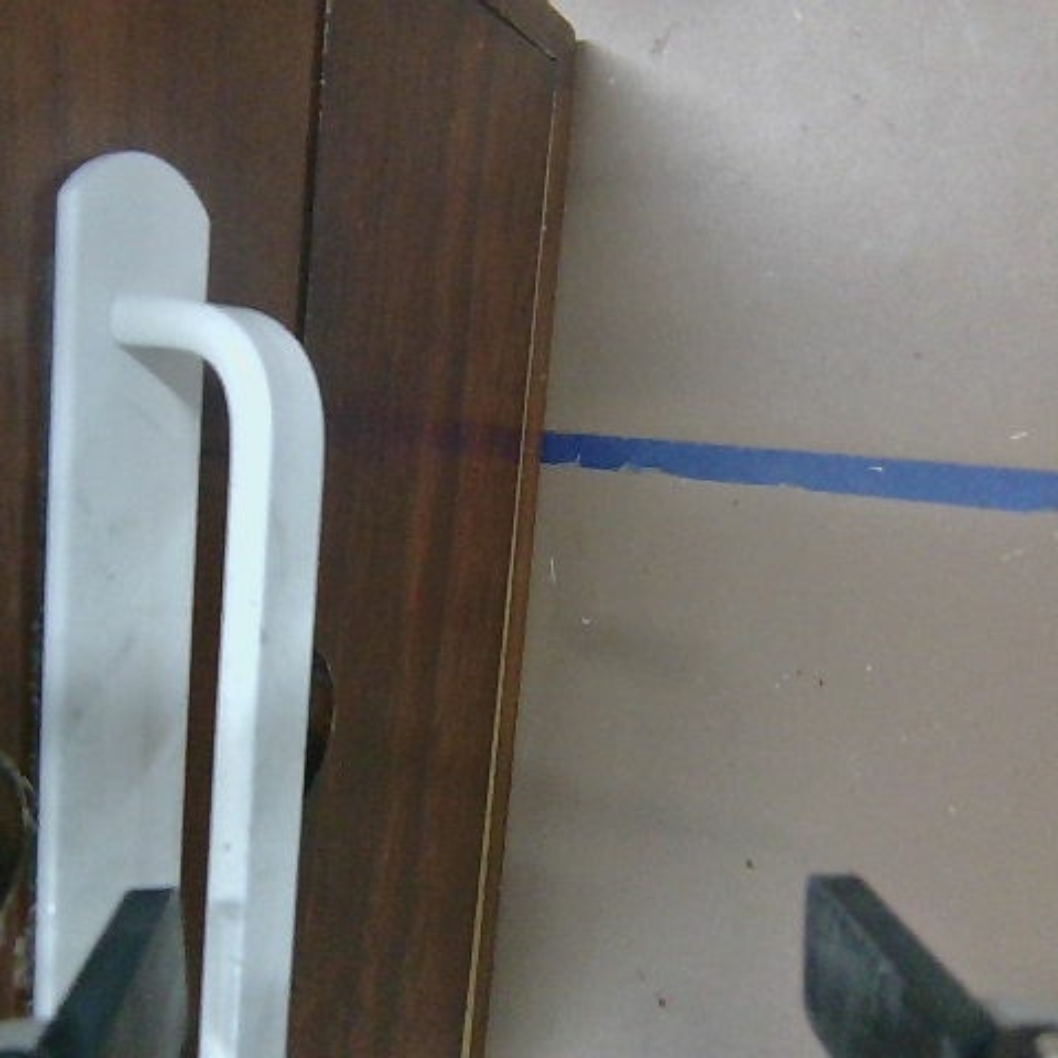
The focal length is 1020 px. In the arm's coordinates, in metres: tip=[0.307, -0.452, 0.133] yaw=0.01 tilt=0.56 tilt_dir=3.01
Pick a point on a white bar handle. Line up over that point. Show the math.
White bar handle: pixel (263, 616)
Spot straight below the gripper: (723, 735)
Error right in the image: about -0.018 m
Error up in the image: about 0.048 m
Image right, in the arm's axes = (cos(yaw), sin(yaw)) = (cos(0.01), sin(0.01)) = (1.000, 0.010)
Image up, in the arm's axes = (-sin(yaw), cos(yaw)) = (-0.010, 1.000)
Move = error right * image right + error up * image up = -0.018 * (1.000, 0.010) + 0.048 * (-0.010, 1.000) = (-0.018, 0.048) m
Target = tip + move = (0.307, -0.452) + (-0.018, 0.048) = (0.289, -0.404) m
Length of the move = sqrt((-0.018)^2 + 0.048^2) = 0.051 m
Lined up to begin with (within 0.02 m)? 0.051 >= 0.02, so no
